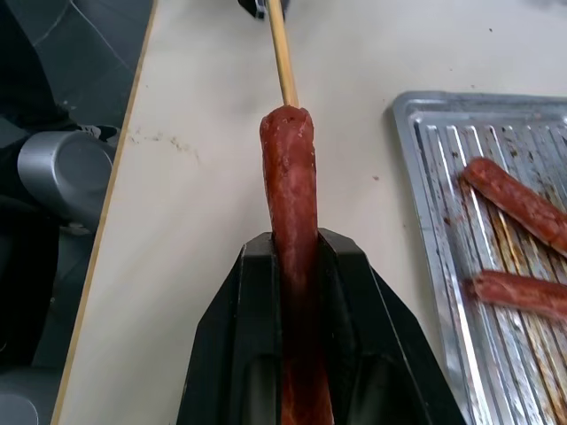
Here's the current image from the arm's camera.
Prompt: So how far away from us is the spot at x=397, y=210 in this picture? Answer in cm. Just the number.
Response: 20

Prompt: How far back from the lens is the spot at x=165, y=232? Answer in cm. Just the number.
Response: 19

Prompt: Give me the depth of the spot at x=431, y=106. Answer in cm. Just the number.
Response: 22

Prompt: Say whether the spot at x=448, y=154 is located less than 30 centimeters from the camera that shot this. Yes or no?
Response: yes

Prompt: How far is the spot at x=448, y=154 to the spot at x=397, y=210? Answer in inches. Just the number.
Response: 2

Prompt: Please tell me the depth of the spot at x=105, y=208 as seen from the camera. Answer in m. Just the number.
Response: 0.20

